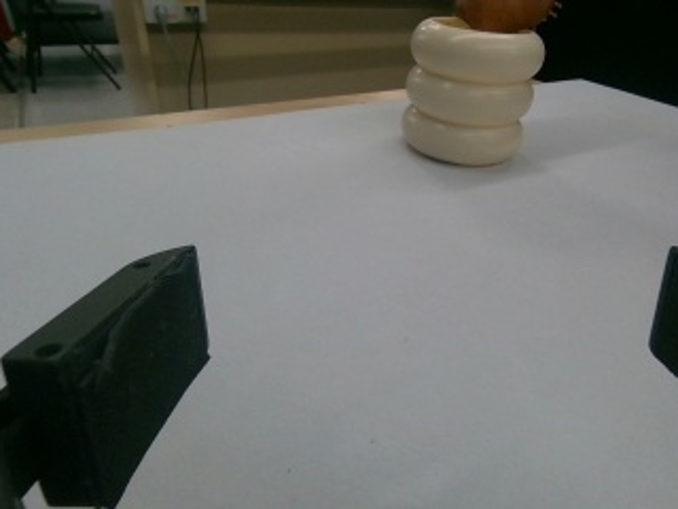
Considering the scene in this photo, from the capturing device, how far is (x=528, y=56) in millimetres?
321

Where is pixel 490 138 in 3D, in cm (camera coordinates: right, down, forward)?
(11.8, -9.0, 34.8)

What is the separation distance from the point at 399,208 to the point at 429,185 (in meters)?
0.045

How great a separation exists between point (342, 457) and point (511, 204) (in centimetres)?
22.6

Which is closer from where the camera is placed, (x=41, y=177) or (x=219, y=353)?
(x=219, y=353)

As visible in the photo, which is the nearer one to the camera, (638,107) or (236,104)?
(638,107)

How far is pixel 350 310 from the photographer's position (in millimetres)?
222

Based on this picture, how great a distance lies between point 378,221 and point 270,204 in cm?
7.2

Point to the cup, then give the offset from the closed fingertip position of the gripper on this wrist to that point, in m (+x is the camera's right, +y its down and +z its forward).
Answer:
[473, 90], offset (0.080, -0.124, 0.222)

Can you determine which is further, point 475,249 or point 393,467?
point 475,249

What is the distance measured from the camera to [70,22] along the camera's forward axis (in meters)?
2.820

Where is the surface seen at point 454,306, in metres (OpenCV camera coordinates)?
(0.058, 0.026, 0.226)

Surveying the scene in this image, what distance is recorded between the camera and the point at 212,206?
299 mm

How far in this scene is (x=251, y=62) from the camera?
1537 millimetres

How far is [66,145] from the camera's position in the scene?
0.370m

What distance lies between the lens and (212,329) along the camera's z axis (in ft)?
0.688

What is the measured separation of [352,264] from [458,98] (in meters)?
0.169

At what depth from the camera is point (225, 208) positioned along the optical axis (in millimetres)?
298
